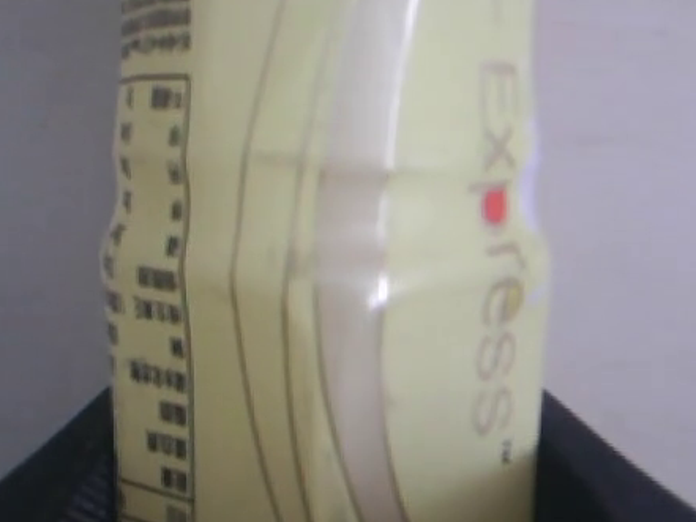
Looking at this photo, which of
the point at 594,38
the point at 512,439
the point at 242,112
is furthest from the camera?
the point at 594,38

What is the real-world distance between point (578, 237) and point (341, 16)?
0.10 m

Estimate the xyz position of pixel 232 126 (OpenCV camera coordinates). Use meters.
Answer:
(-0.011, -0.013, 0.073)

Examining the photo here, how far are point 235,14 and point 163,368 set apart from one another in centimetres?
3.6

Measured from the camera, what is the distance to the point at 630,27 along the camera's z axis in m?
0.15

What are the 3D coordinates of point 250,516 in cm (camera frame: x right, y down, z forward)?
(-1.0, 2.5, 7.8)

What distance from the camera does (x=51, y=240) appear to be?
0.16 meters

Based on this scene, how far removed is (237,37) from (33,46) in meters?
0.10

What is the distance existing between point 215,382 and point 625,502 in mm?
45

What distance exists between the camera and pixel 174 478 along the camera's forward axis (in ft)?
0.27

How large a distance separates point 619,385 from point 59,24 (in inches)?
5.32

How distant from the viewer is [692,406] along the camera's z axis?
0.17 meters

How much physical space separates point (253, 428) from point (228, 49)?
0.04 meters

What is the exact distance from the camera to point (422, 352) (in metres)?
0.08

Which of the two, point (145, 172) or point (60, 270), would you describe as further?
point (60, 270)

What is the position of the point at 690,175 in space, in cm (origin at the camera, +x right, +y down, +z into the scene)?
(6.7, -1.7, 15.6)

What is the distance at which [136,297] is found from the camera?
80 mm

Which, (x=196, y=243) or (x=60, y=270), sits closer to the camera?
(x=196, y=243)

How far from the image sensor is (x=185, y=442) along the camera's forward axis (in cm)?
8.0

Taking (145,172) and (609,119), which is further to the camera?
(609,119)

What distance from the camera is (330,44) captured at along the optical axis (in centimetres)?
7.2

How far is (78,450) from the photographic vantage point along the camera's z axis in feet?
0.31

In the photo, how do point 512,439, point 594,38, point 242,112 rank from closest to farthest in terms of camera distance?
point 242,112 < point 512,439 < point 594,38
